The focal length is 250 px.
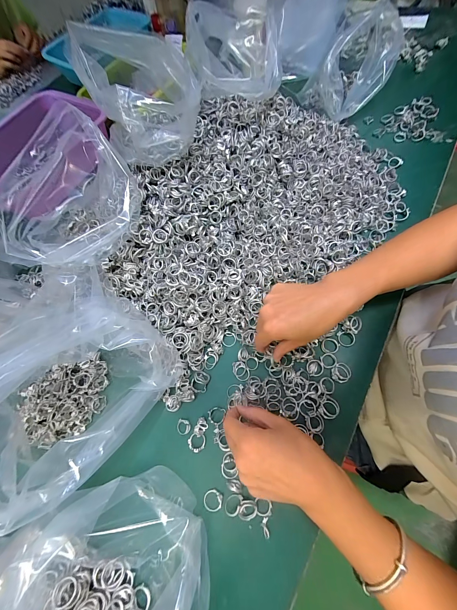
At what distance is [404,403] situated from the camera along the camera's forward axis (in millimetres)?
260

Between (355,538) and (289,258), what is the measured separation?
1.044 ft

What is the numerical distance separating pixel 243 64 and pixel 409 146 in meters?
0.339

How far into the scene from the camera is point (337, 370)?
326 mm

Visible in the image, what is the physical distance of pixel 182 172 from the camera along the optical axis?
0.389 m

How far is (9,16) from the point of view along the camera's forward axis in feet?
2.699

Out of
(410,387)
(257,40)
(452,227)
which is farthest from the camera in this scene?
(257,40)

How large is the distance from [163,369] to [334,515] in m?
0.242

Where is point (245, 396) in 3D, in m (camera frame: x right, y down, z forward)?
(0.021, 0.116, 0.314)

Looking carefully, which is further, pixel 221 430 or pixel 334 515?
pixel 221 430

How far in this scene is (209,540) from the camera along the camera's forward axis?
274mm

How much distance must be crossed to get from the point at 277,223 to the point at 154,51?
274mm

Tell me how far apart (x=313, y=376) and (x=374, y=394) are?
0.377 feet

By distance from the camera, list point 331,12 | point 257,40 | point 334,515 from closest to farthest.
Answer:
point 334,515
point 257,40
point 331,12

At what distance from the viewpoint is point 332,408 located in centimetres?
31.3

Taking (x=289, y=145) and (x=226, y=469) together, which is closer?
(x=226, y=469)

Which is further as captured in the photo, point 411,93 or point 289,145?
point 411,93

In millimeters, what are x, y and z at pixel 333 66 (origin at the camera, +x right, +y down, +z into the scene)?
(188, -426, 444)

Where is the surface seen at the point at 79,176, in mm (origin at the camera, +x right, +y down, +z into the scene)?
(-183, -157, 305)

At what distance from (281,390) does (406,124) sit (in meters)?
0.560

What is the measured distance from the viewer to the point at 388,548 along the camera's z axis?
0.207 meters

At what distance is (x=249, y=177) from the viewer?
0.410m

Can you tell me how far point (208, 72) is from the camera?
36.2 cm
